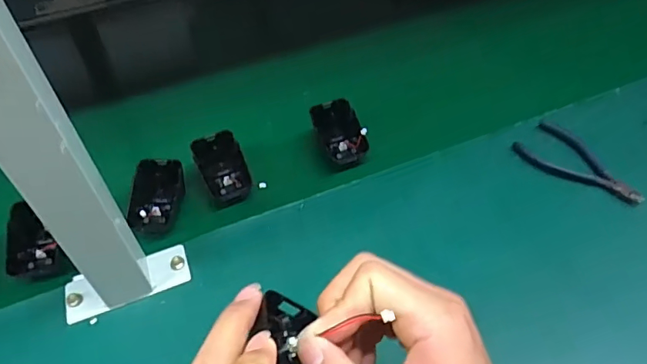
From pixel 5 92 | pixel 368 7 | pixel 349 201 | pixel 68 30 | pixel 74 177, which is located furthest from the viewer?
pixel 368 7

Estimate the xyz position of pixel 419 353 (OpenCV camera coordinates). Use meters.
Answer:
(0.042, 0.075, 0.219)

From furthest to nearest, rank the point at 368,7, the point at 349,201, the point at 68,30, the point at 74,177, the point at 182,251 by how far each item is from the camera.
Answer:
the point at 368,7
the point at 68,30
the point at 349,201
the point at 182,251
the point at 74,177

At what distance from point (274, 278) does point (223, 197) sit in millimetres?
95

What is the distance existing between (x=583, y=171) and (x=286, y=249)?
11.93 inches

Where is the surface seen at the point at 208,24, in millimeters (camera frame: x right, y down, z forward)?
(-397, -543, 1719)

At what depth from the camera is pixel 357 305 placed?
0.760 feet

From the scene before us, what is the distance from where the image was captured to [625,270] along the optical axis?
0.564m

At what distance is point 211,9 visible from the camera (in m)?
1.715

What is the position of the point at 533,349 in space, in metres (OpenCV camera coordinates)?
(0.270, 0.216, 0.642)

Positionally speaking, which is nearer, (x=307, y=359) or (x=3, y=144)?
(x=307, y=359)

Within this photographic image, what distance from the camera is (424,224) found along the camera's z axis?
607 millimetres

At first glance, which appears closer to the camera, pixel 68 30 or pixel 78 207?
pixel 78 207

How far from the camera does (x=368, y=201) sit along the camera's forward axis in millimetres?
515

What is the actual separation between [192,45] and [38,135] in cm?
158.6

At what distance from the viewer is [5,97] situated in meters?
0.260

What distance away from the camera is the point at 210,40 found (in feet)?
5.828

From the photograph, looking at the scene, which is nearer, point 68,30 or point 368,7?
point 68,30

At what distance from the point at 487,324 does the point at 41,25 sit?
0.794 metres

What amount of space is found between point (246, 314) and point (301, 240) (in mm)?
249

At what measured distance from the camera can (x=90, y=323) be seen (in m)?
0.412

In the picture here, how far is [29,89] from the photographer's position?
0.264 m

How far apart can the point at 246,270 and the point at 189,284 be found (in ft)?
0.169
